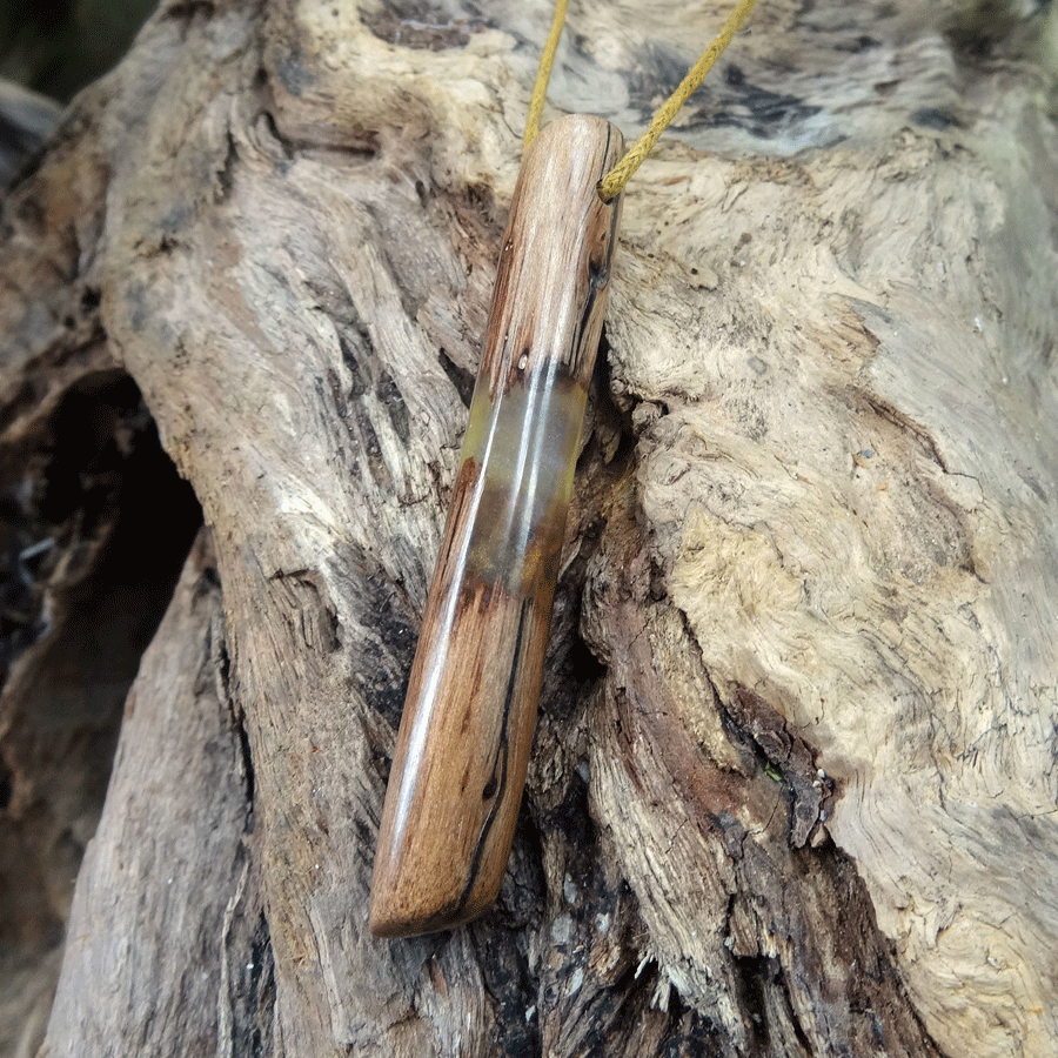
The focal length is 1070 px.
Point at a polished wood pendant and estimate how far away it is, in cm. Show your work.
Location: (500, 544)
Edges: (417, 932), (582, 115)
Span in pixels = √((582 - 417)² + (932 - 115)²) = 833 px
Actual span ≈ 6.8 cm
Depth = focal length · actual span / span in pixels = 1070 · 6.8 / 833 = 8.7 cm
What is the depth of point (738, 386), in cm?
9.5
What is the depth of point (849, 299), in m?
0.098
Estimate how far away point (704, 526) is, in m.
0.089
